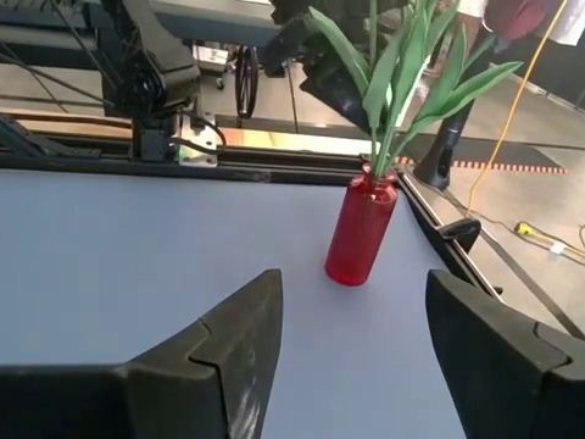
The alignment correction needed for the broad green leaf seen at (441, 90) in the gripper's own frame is 3.6in to the right and 1.7in up.
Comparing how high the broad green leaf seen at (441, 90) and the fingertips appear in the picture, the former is higher.
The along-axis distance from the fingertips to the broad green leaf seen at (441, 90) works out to 9.6in.
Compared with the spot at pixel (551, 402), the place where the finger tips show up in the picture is higher.
